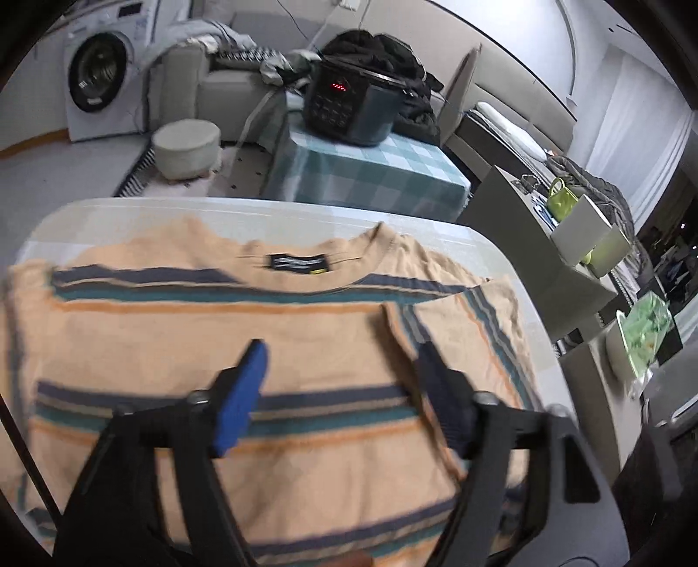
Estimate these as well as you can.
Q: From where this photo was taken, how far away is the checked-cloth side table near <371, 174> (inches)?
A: 30.6 in
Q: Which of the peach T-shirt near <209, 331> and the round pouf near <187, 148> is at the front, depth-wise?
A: the peach T-shirt
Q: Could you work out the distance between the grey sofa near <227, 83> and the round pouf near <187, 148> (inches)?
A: 18.2 in
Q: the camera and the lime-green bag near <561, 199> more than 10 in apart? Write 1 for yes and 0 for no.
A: 1
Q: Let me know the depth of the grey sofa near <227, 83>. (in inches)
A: 39.8 in
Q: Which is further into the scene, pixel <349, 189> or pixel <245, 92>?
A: pixel <245, 92>
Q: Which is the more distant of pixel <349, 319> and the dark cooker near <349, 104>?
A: the dark cooker near <349, 104>
